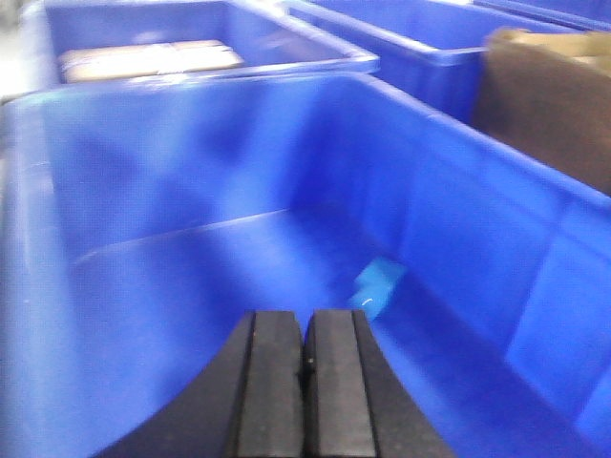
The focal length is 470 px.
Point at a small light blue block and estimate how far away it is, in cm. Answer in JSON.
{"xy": [379, 283], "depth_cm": 42.1}
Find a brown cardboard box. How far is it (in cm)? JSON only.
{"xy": [549, 105], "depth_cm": 51.4}
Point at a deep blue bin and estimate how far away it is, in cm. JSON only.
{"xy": [497, 210], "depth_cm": 35.4}
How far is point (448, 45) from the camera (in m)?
0.91
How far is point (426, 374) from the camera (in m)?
0.37
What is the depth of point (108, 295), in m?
0.42
